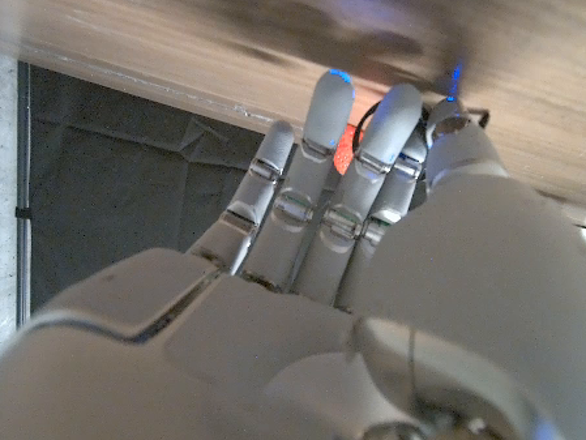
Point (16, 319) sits 88 centimeters from the camera.
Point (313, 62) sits 15 centimeters from the camera.
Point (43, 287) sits 84 centimeters from the camera.
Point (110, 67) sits 38 centimeters from the camera.
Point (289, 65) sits 16 centimeters from the camera.
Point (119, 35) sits 22 centimeters from the camera.
